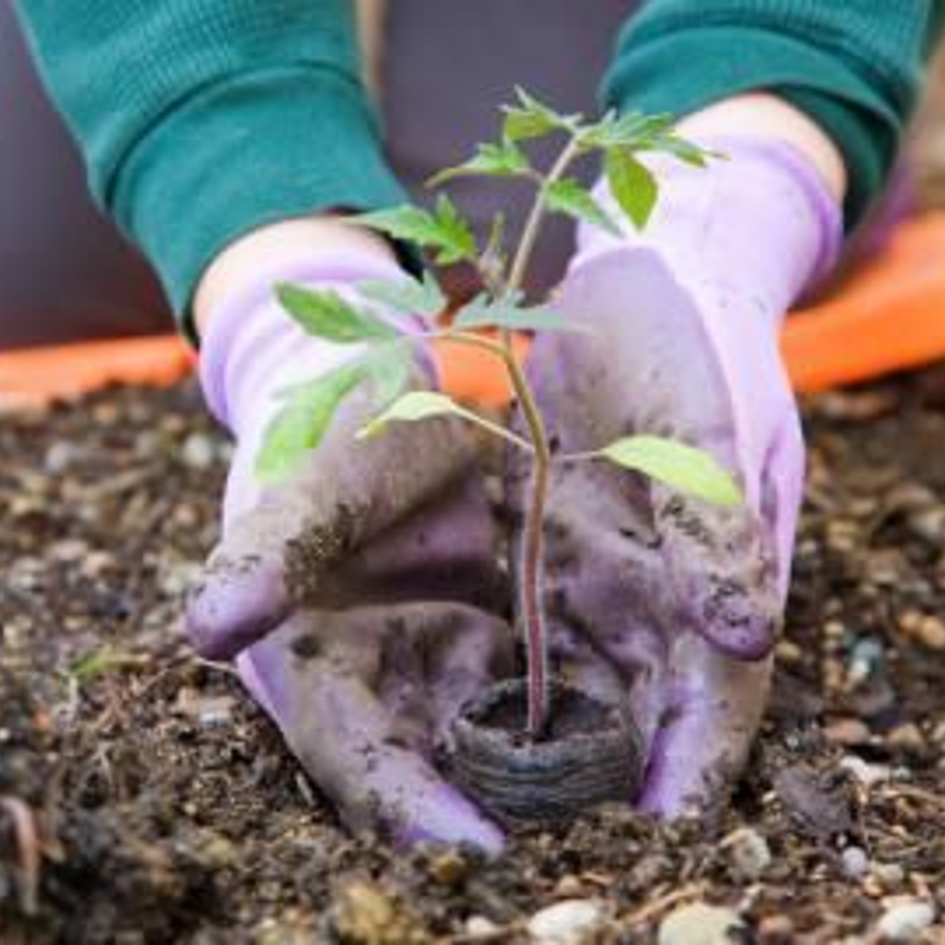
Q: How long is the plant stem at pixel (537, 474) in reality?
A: 140 mm
